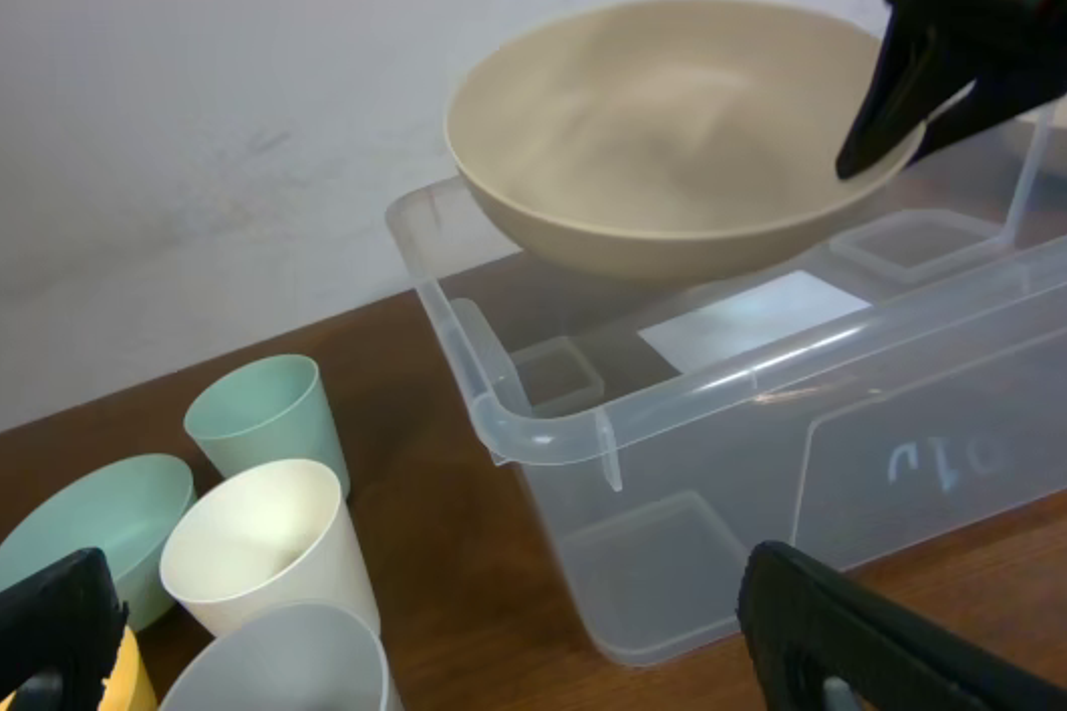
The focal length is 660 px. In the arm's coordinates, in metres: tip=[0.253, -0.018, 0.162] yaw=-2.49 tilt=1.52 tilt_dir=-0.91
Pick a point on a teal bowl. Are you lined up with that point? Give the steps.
Teal bowl: at (115, 512)
Going straight down, the gripper lands: below the image
Offset right in the image: about -0.257 m
Offset up in the image: about 0.244 m
Image right, in the arm's axes = (cos(yaw), sin(yaw)) = (cos(-2.49), sin(-2.49)) = (-0.795, -0.606)
Image up, in the arm's axes = (-sin(yaw), cos(yaw)) = (0.606, -0.795)
Move = offset right * image right + offset up * image up = -0.257 * (-0.795, -0.606) + 0.244 * (0.606, -0.795) = (0.352, -0.038) m
New position = tip + move = (0.253, -0.018) + (0.352, -0.038) = (0.605, -0.056) m
Length of the move = sqrt(0.352^2 + (-0.038)^2) = 0.354 m
Lined up (within 0.02 m)? 0.354 >= 0.02, so no
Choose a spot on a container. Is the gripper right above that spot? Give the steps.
Container: at (822, 405)
Going straight down, the gripper lands: below the image
Offset right in the image: about 0.108 m
Offset up in the image: about 0.107 m
Image right, in the arm's axes = (cos(yaw), sin(yaw)) = (cos(-2.49), sin(-2.49)) = (-0.795, -0.606)
Image up, in the arm's axes = (-sin(yaw), cos(yaw)) = (0.606, -0.795)
Move = offset right * image right + offset up * image up = 0.108 * (-0.795, -0.606) + 0.107 * (0.606, -0.795) = (-0.021, -0.151) m
New position = tip + move = (0.253, -0.018) + (-0.021, -0.151) = (0.232, -0.169) m
Length of the move = sqrt((-0.021)^2 + (-0.151)^2) = 0.152 m
Lined up (within 0.02 m)? 0.152 >= 0.02, so no
